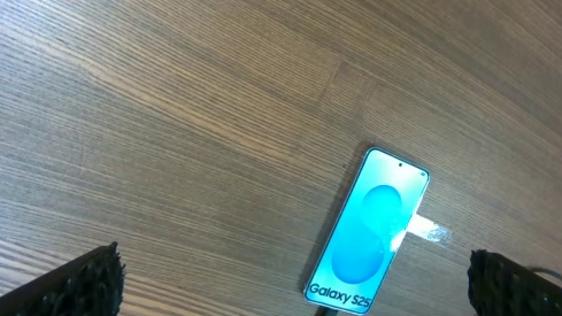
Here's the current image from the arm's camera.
Q1. What's the span of the phone along its longest direction? (Unit: centimetres) Format: JSON
A1. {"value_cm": 14.6}

Q2. distance from camera to the phone? (Unit: centimetres) Format: JSON
A2. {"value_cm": 32.9}

